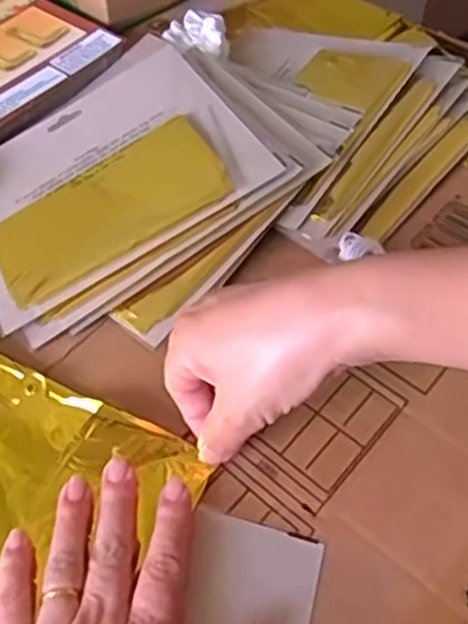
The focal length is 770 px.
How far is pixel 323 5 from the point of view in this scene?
681mm

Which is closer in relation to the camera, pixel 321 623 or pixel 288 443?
pixel 321 623

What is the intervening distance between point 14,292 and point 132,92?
0.560 ft

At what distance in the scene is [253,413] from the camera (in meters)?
0.356

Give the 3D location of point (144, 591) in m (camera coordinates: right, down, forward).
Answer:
(-0.040, 0.122, 0.351)

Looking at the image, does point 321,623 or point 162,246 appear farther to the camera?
point 162,246

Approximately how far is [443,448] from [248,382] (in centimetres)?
13.1

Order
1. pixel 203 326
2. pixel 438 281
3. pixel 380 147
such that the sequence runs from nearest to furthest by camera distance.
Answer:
pixel 438 281, pixel 203 326, pixel 380 147

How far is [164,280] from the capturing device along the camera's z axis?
458 mm

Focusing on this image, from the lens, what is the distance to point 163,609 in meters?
0.348

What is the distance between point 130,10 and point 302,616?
51.3 cm

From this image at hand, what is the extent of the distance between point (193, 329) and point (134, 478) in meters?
0.085

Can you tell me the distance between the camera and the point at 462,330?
329mm

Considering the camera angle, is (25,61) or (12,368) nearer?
(12,368)

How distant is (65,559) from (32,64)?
0.403 meters

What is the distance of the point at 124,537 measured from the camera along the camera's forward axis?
1.219 ft

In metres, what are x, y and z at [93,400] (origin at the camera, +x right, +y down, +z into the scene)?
(-0.076, 0.047, 0.414)

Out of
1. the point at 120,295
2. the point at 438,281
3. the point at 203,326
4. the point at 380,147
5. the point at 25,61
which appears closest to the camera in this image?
the point at 438,281

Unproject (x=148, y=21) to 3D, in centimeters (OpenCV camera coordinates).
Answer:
(-7.7, -26.4, 66.9)

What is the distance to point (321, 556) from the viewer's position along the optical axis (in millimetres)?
385

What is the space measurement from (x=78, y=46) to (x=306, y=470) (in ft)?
1.313

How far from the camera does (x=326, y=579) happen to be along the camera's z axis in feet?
1.242

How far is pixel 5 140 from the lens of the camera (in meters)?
0.549
